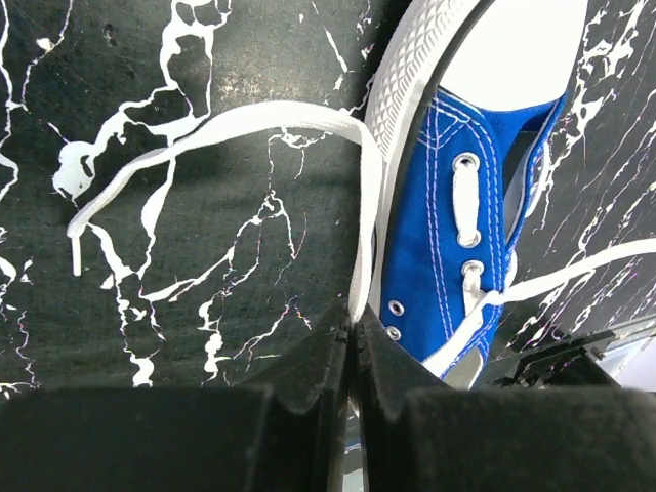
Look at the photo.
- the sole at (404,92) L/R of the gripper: right
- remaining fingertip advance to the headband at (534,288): headband not found
